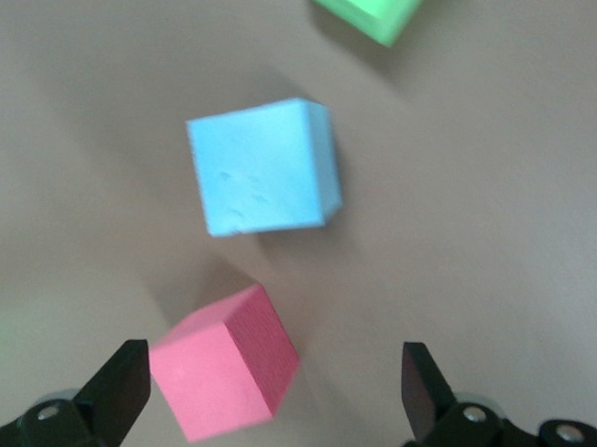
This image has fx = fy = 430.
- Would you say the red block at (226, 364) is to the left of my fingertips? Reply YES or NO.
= YES
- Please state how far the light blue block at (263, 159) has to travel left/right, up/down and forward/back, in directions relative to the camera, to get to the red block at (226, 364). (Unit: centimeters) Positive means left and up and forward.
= 2.3, -10.9, 2.7
